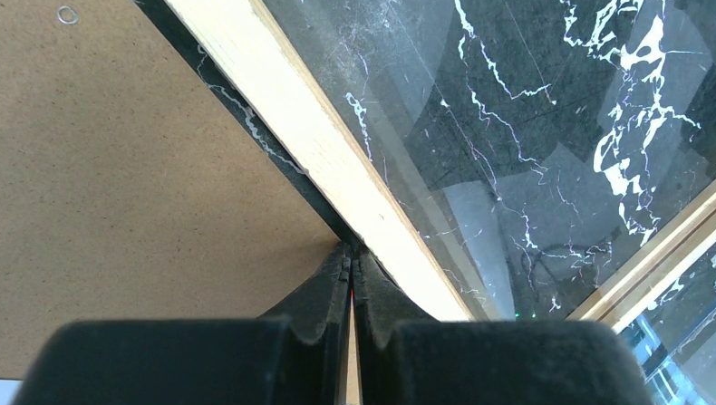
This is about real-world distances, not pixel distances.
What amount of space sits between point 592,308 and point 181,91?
270mm

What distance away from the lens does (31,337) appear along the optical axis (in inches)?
4.42

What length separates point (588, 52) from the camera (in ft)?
0.547

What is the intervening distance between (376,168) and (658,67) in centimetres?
15.8

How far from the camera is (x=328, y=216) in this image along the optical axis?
5.47 inches

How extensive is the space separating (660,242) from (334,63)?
0.855 feet

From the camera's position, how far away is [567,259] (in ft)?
0.745

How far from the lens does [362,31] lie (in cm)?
12.2

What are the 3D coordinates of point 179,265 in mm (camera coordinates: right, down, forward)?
(-56, 20, 122)

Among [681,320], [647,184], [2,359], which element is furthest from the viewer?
[681,320]

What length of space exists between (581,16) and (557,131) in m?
0.048

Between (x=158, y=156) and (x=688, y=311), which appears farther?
(x=688, y=311)

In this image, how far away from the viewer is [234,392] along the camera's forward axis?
0.030 m

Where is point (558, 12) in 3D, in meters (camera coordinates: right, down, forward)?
(0.078, -0.074, 0.151)

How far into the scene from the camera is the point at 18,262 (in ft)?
0.337

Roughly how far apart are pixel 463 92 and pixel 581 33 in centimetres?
6.1

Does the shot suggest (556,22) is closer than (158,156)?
No

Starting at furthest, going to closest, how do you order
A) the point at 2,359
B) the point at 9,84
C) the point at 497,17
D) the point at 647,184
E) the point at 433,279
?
the point at 647,184 → the point at 433,279 → the point at 497,17 → the point at 2,359 → the point at 9,84

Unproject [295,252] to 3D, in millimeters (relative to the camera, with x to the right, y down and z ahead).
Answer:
(-22, 18, 139)

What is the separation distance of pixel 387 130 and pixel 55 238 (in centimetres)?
10.5

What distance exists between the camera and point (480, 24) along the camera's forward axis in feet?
0.456

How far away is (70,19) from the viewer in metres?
0.087
